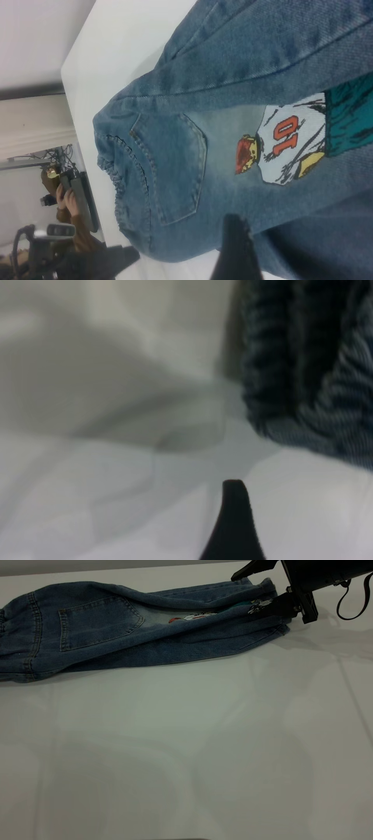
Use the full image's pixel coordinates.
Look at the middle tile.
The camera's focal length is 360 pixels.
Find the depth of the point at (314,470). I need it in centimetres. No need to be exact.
17 centimetres
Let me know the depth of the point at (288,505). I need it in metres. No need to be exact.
0.17 metres
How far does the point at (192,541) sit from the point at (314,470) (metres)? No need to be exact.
0.07 metres
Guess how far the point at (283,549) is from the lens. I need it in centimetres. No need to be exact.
18 centimetres
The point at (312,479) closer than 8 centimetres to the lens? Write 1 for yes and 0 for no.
0
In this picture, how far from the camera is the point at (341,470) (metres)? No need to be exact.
0.18 metres
